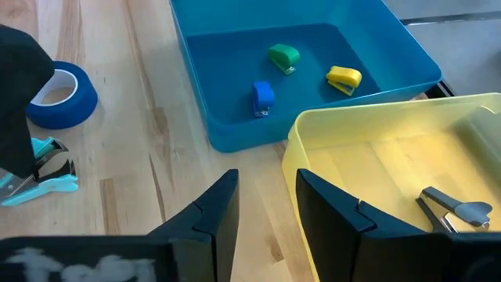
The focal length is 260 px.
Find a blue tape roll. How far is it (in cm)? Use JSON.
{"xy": [56, 116], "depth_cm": 21.9}
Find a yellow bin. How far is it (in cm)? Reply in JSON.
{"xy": [390, 149], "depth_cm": 28.8}
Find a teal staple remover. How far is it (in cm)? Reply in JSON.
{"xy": [19, 189], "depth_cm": 19.4}
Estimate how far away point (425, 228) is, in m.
0.248
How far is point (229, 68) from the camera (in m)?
0.305
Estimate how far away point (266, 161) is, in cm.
25.5
